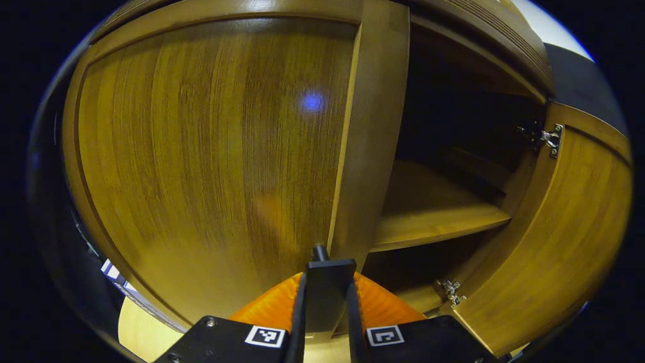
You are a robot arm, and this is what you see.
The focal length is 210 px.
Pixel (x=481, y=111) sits 257 millimeters from the camera.
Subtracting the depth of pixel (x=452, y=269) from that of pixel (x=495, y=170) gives -88 millimeters.
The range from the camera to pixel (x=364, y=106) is 101 millimeters.
